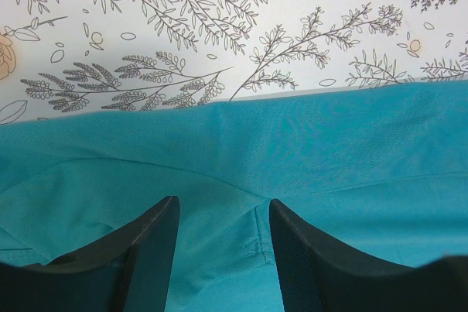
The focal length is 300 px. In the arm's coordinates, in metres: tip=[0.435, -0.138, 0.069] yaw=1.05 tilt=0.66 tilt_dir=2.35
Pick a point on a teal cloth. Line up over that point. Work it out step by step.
Teal cloth: at (375, 165)
Spot straight below the gripper: (207, 178)
Offset right in the picture: about 0.115 m
Offset up in the picture: about 0.006 m
Picture right, in the arm's axes = (cos(yaw), sin(yaw)) = (cos(1.05), sin(1.05)) = (0.498, 0.867)
Picture up, in the arm's axes = (-sin(yaw), cos(yaw)) = (-0.867, 0.498)
Move = offset right * picture right + offset up * picture up = 0.115 * (0.498, 0.867) + 0.006 * (-0.867, 0.498) = (0.052, 0.103) m
Goal = tip + move = (0.435, -0.138) + (0.052, 0.103) = (0.487, -0.035) m
Length of the move = sqrt(0.052^2 + 0.103^2) = 0.115 m
Lined up before moving (within 0.02 m)? 0.115 >= 0.02, so no
